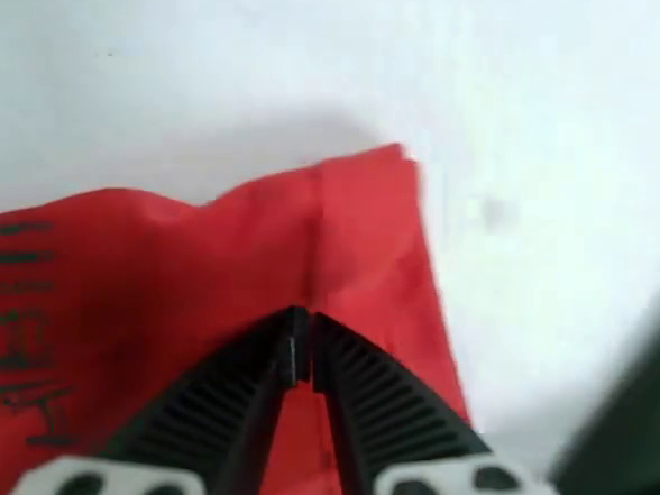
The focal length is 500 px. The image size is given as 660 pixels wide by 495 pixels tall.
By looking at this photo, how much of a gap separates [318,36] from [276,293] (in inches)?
2.40

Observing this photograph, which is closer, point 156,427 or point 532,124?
point 156,427

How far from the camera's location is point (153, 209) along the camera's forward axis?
0.12 m

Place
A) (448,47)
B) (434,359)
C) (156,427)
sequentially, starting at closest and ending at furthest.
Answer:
(156,427) → (448,47) → (434,359)

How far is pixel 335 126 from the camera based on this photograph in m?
0.12

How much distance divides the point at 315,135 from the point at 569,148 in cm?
5.9

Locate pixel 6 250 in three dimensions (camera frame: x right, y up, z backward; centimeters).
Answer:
(-7.7, -0.1, -12.1)

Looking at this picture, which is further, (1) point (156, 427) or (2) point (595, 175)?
(2) point (595, 175)

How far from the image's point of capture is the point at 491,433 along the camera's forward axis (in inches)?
5.68

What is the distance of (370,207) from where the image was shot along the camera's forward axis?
0.12 meters

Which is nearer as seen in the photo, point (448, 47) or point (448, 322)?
point (448, 47)

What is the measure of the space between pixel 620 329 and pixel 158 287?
11.8 centimetres

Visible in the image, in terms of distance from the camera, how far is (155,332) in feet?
0.42

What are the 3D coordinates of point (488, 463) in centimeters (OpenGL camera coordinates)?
(2.5, -3.3, -7.8)

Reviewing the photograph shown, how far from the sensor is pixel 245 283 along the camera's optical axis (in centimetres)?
12.5

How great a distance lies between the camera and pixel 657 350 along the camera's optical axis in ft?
0.42

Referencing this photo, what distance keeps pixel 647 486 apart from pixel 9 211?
17.6 cm

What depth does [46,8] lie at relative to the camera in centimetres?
11.5

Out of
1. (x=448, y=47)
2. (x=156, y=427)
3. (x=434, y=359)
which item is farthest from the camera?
(x=434, y=359)

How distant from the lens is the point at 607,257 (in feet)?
0.41

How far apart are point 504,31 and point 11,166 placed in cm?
12.1

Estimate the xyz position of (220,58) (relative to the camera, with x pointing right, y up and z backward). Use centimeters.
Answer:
(-2.5, 4.3, -11.6)

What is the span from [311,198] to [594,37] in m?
0.07
